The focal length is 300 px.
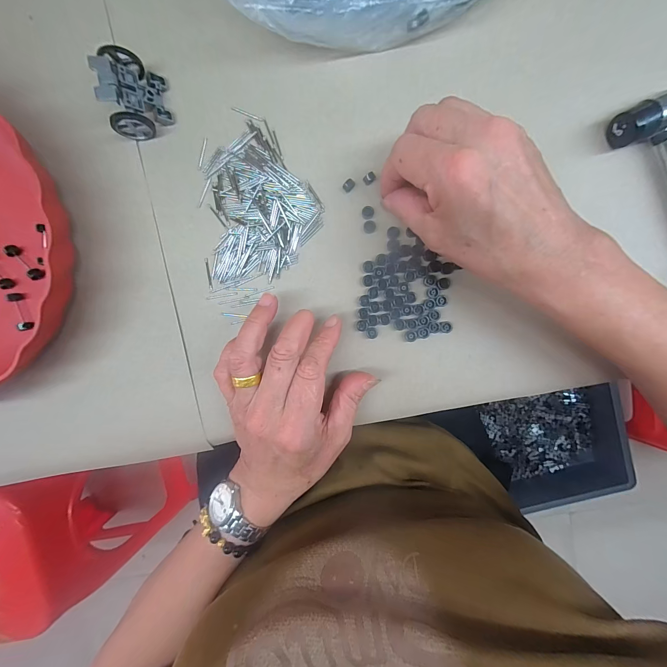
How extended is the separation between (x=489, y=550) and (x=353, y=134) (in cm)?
29.2

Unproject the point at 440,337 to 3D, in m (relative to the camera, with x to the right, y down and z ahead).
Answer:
(0.084, 0.003, 0.238)

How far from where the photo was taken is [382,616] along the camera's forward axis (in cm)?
15.2

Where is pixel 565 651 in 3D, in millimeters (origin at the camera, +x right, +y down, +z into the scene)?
(103, 140, 134)

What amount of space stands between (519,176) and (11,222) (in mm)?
363

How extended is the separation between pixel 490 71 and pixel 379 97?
84 mm

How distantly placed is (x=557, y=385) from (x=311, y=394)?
0.674ft

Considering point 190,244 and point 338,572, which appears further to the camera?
point 190,244

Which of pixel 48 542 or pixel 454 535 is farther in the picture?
pixel 48 542

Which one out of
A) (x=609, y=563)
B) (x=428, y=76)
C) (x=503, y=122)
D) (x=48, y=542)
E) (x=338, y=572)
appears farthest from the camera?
(x=609, y=563)

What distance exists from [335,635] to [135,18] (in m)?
0.42

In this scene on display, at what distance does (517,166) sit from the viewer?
0.502 feet

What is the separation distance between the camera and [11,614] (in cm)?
55.4

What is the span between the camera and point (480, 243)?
171 mm

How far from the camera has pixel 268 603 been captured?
6.84 inches

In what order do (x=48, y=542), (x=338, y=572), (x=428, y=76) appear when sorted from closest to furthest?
(x=338, y=572)
(x=428, y=76)
(x=48, y=542)

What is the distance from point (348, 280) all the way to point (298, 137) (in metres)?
0.12

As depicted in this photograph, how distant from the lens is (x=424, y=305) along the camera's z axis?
9.35 inches

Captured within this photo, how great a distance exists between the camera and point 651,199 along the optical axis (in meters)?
0.23

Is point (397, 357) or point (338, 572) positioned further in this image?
point (397, 357)

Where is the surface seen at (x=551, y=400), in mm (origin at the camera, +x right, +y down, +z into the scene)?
(668, 207, 929)

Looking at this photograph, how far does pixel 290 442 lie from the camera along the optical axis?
18.9 centimetres

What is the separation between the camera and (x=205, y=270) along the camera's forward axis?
0.798ft
